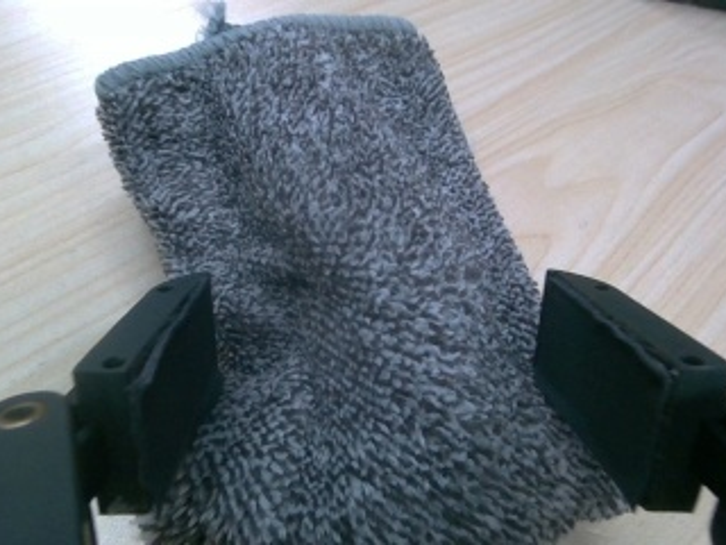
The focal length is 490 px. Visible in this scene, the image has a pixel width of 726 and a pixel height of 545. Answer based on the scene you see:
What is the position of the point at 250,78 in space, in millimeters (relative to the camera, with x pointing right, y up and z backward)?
(-26, 44, -111)

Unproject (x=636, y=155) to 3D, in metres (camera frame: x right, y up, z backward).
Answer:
(0.101, 0.043, -0.189)

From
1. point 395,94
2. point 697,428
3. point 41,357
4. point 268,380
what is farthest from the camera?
point 395,94

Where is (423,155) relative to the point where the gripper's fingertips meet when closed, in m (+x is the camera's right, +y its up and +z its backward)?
(0.014, 0.038, -0.014)

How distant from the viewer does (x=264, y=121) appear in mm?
104

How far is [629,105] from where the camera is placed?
205mm

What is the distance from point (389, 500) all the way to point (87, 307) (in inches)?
3.85

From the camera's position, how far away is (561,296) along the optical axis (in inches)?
3.47

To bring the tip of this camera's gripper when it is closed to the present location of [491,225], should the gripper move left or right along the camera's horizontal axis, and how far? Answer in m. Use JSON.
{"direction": "right", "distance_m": 0.027}

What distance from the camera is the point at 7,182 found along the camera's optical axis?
0.147m

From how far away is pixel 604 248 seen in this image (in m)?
0.162

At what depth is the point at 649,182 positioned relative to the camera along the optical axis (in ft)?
0.595

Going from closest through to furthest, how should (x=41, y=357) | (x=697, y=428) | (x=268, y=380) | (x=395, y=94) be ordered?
(x=697, y=428) → (x=268, y=380) → (x=41, y=357) → (x=395, y=94)

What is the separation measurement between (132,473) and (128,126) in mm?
81

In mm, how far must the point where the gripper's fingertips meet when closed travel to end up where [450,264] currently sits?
24

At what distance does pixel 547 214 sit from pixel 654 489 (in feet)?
0.366

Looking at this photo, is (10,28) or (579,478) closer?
(579,478)

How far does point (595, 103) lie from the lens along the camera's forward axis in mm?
203

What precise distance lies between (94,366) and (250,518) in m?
0.034

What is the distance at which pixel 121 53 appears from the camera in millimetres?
187

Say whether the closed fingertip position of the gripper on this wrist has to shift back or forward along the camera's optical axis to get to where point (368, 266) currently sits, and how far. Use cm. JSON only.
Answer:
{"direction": "back", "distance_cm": 2.2}

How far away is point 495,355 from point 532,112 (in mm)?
137

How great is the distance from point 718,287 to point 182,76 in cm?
16.7

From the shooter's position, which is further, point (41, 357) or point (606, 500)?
point (41, 357)

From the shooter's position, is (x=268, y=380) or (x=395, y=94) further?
(x=395, y=94)

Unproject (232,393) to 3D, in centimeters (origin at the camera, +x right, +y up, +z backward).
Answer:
(-2.4, -2.2, -8.8)

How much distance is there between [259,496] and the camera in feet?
0.247
